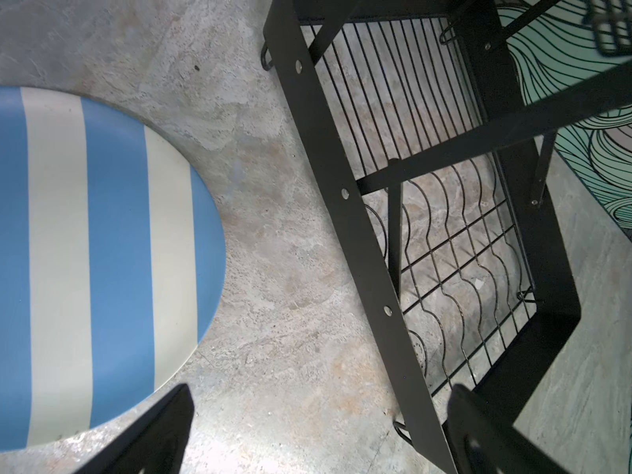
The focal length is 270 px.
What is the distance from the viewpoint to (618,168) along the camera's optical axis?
20.64 inches

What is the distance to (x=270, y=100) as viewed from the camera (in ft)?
0.81

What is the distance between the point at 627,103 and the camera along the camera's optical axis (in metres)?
0.08

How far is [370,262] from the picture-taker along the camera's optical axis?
0.672 feet

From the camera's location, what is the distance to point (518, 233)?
0.36 metres

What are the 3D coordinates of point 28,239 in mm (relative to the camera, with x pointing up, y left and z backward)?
(-1, 180, -169)

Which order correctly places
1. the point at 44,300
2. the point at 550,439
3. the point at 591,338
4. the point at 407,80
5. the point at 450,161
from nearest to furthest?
the point at 450,161 < the point at 44,300 < the point at 407,80 < the point at 550,439 < the point at 591,338

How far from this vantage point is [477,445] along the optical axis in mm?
77

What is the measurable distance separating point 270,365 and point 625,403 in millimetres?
772

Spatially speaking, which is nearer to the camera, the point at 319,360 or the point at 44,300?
the point at 44,300

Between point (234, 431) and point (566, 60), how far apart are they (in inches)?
25.00

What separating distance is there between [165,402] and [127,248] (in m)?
0.14

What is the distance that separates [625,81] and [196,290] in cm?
23.7

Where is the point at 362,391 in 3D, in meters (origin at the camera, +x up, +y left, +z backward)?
(-0.144, -0.046, -0.262)

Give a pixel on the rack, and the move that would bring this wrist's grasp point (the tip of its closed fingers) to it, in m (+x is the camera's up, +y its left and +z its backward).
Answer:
(336, 164), offset (0.103, -0.014, -0.106)

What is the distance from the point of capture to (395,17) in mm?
293

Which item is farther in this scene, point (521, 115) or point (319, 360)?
point (319, 360)

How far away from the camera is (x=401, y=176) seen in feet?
0.52
